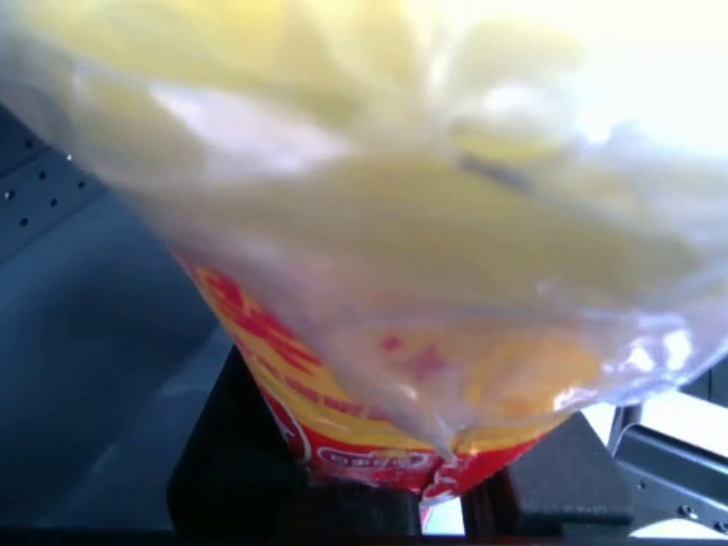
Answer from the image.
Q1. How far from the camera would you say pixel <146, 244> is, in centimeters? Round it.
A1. The depth is 36 cm.

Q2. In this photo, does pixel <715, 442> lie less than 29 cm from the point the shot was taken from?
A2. no

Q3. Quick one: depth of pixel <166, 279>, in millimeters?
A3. It's about 349 mm away.

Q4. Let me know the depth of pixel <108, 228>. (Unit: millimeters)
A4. 362 mm or so.

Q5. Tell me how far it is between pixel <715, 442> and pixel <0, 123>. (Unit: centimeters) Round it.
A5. 59 cm or so.

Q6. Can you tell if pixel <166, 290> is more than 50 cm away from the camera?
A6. no

